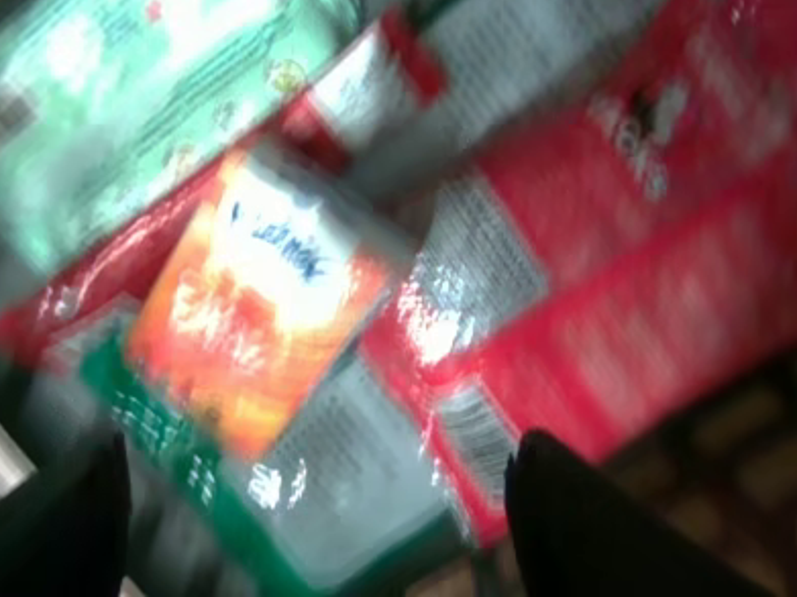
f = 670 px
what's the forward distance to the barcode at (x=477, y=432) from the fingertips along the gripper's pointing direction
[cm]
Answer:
The approach depth from the fingertips to the barcode at (x=477, y=432) is about 7.0 cm.
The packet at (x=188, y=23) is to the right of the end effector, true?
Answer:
no
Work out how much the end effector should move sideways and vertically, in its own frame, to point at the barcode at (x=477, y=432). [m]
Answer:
In gripper coordinates, pointing the fingers straight at the barcode at (x=477, y=432) calls for a shift of 0.047 m right and 0.060 m down.
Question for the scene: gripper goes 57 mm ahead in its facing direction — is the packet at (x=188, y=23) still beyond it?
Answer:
yes
